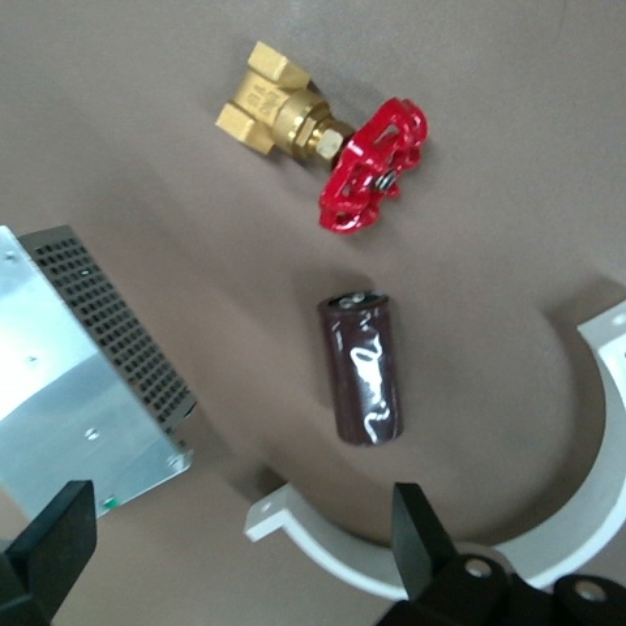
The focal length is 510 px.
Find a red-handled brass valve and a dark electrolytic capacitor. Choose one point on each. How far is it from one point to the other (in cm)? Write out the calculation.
Red-handled brass valve: at (273, 111), depth ~ 18.4 cm
Dark electrolytic capacitor: at (354, 318), depth ~ 20.1 cm
Offset across the image ~ 8.2 cm
Depth offset = 20.1 - 18.4 = 1.7 cm
Total distance = sqrt(offset across the image**2 + depth offset**2) = sqrt(8.2**2 + 1.7**2) = 8.4 cm
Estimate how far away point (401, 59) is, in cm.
19.2
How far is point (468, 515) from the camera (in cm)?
24.5
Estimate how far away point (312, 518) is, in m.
0.254
